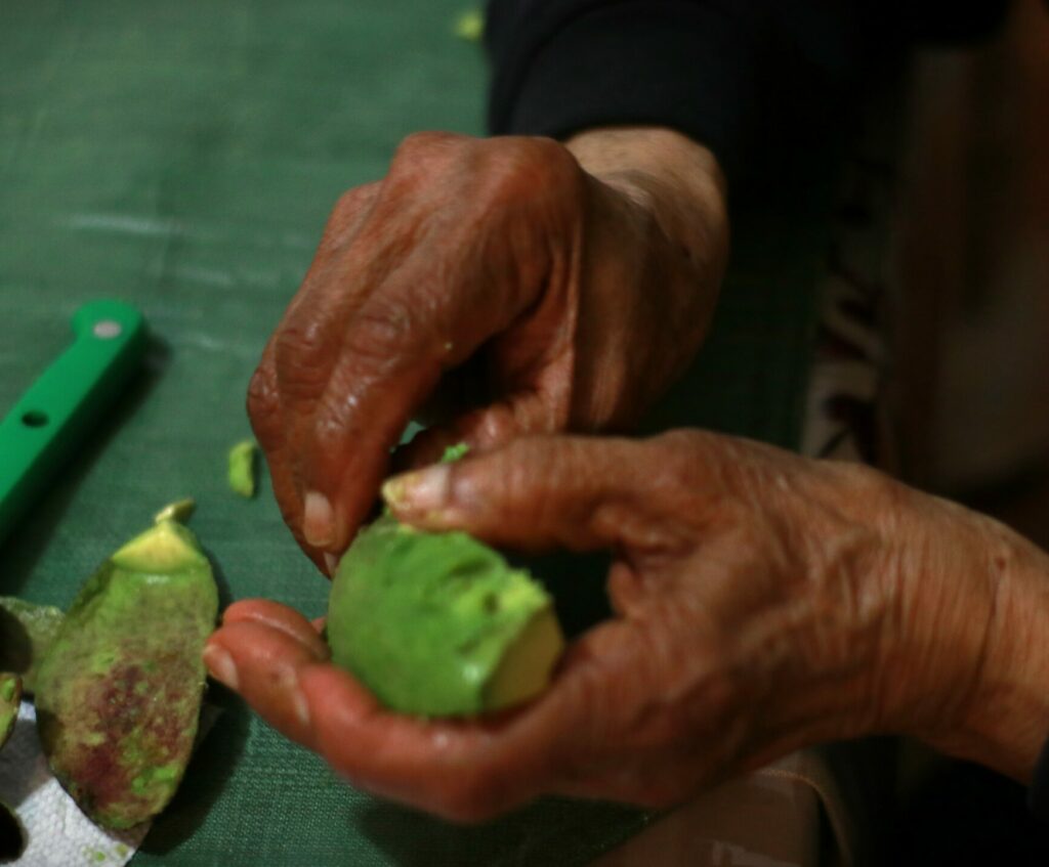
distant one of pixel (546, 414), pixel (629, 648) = pixel (546, 414)
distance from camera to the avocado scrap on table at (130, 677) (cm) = 44
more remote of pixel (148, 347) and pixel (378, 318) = pixel (148, 347)
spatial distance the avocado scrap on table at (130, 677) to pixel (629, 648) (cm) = 16
